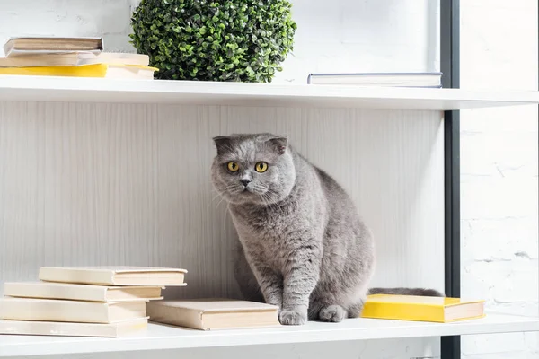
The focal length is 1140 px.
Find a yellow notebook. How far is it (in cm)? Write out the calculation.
Pixel: (421, 308)
Edge pixels: (363, 307), (483, 310)
Apparent size = sqrt((483 - 363)^2 + (310 - 307)^2) = 120 px
Actual size ≈ 20.6 cm
Distance from the camera = focal length * actual size / apparent size = 1140 * 20.6 / 120 = 195.7 cm
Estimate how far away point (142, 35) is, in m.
1.881
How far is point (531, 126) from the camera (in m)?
2.275
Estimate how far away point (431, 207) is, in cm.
219.5
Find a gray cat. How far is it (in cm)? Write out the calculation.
Pixel: (294, 231)
Edge pixels: (229, 135), (353, 315)
Apparent size = sqrt((353 - 229)^2 + (315 - 135)^2) = 219 px
Actual size ≈ 36.3 cm
Distance from the camera = focal length * actual size / apparent size = 1140 * 36.3 / 219 = 189.0 cm
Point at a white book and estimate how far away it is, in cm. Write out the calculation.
Pixel: (79, 291)
Edge pixels: (4, 289), (160, 294)
Apparent size = sqrt((160 - 4)^2 + (294 - 289)^2) = 156 px
Actual size ≈ 24.4 cm
Distance from the camera = focal length * actual size / apparent size = 1140 * 24.4 / 156 = 178.3 cm
